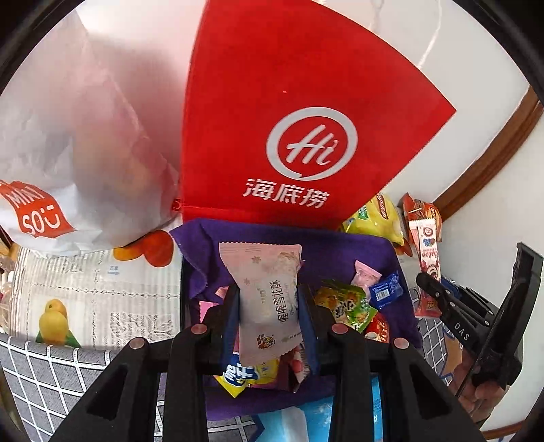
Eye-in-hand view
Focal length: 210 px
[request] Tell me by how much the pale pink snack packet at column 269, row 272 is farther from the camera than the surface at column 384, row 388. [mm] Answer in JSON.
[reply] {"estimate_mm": 67}
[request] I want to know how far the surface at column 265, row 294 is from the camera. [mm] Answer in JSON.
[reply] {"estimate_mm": 116}
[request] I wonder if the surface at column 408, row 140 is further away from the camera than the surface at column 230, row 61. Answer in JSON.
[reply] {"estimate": true}
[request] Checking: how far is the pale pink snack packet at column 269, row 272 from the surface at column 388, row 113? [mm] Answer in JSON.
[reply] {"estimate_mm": 162}
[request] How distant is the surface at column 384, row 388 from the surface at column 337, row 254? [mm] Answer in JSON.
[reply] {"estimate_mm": 258}
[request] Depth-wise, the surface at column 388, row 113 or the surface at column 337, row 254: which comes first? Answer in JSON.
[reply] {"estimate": "surface at column 388, row 113"}
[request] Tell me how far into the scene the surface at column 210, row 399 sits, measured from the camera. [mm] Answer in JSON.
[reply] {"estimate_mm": 143}
